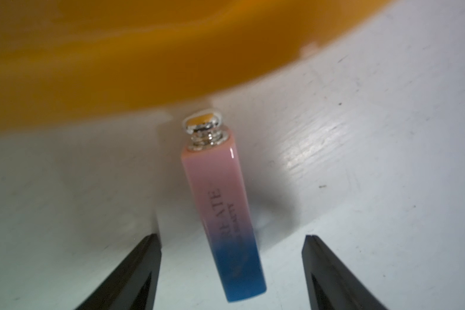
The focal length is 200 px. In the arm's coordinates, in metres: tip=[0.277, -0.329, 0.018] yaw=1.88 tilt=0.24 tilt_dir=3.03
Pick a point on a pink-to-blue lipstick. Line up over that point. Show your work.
Pink-to-blue lipstick: at (223, 213)
Where the gripper would land: (238, 245)
Gap right in the image ≈ -0.007 m
Gap up in the image ≈ 0.025 m
Image right, in the arm's axes = (cos(yaw), sin(yaw)) = (cos(1.88), sin(1.88)) = (-0.304, 0.953)
Image up, in the arm's axes = (-sin(yaw), cos(yaw)) = (-0.953, -0.304)
Move = gap right · image right + gap up · image up = -0.007 · (-0.304, 0.953) + 0.025 · (-0.953, -0.304) = (-0.022, -0.014) m
New position = tip + move = (0.277, -0.329) + (-0.022, -0.014) = (0.255, -0.343) m
Length of the move = √((-0.022)² + (-0.014)²) = 0.026 m
Lined up already (within 0.02 m)? 0.026 ≥ 0.02, so no
